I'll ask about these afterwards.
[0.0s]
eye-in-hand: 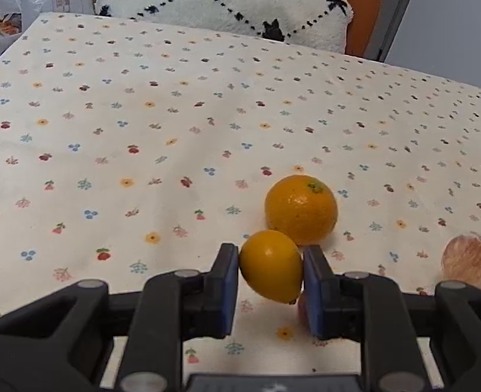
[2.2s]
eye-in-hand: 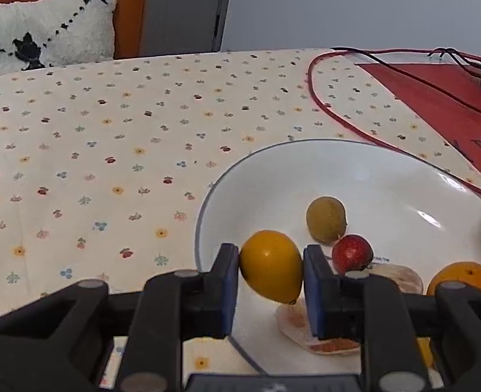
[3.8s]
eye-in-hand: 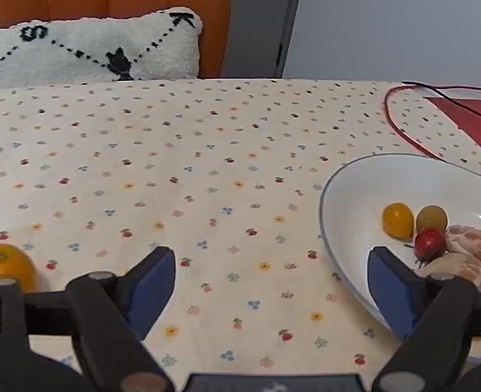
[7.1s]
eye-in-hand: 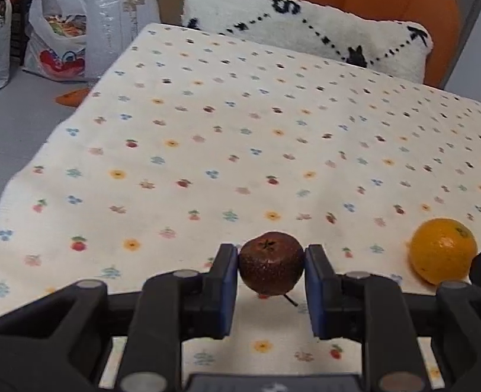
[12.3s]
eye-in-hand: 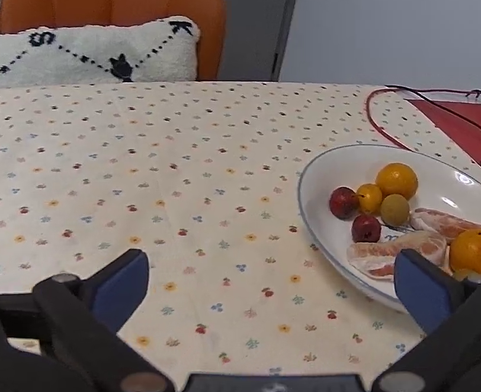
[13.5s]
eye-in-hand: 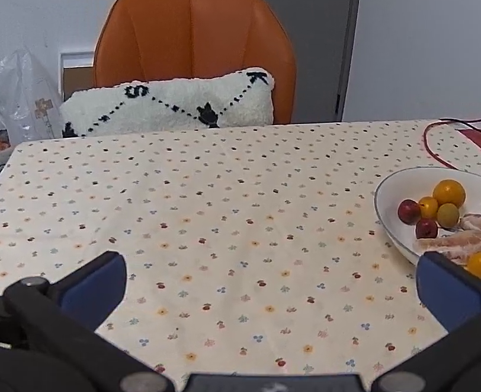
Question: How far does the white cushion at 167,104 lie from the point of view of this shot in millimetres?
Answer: 899 mm

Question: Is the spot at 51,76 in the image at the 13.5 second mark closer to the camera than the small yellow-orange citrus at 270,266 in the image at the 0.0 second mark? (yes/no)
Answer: no

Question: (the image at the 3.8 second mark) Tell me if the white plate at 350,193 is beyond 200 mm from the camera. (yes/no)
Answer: yes

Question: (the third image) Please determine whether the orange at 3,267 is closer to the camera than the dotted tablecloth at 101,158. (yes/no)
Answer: yes

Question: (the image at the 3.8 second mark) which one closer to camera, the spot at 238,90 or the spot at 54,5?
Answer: the spot at 238,90

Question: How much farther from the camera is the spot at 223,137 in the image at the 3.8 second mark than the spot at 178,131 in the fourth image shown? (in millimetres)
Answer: 127 mm

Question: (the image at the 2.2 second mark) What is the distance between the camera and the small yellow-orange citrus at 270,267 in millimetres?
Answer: 150 mm

